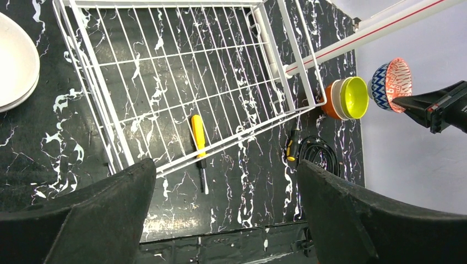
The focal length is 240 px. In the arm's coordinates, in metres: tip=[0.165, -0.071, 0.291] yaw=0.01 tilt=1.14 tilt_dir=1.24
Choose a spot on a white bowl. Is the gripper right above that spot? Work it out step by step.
White bowl: at (18, 50)
Going straight down, the gripper lands at: (122, 166)
Offset right in the picture ≈ -0.135 m
Offset up in the picture ≈ 0.131 m
Picture right, in the arm's axes = (cos(yaw), sin(yaw)) = (cos(0.01), sin(0.01)) = (1.000, 0.010)
Picture up, in the arm's axes = (-sin(yaw), cos(yaw)) = (-0.010, 1.000)
Move = offset right · picture right + offset up · picture up = -0.135 · (1.000, 0.010) + 0.131 · (-0.010, 1.000) = (-0.136, 0.130) m
Target = tip + move = (0.165, -0.071) + (-0.136, 0.130) = (0.029, 0.059) m
Length of the move = √((-0.136)² + 0.130²) = 0.188 m
Lined up (within 0.02 m)? 0.188 ≥ 0.02, so no
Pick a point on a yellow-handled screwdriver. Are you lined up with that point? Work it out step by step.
Yellow-handled screwdriver: at (196, 121)
Going straight down, the gripper lands at: (122, 166)
Offset right in the picture ≈ 0.121 m
Offset up in the picture ≈ 0.086 m
Picture right, in the arm's axes = (cos(yaw), sin(yaw)) = (cos(0.01), sin(0.01)) = (1.000, 0.010)
Picture up, in the arm's axes = (-sin(yaw), cos(yaw)) = (-0.010, 1.000)
Move = offset right · picture right + offset up · picture up = 0.121 · (1.000, 0.010) + 0.086 · (-0.010, 1.000) = (0.120, 0.087) m
Target = tip + move = (0.165, -0.071) + (0.120, 0.087) = (0.285, 0.016) m
Length of the move = √(0.120² + 0.087²) = 0.148 m
Lined up (within 0.02 m)? 0.148 ≥ 0.02, so no
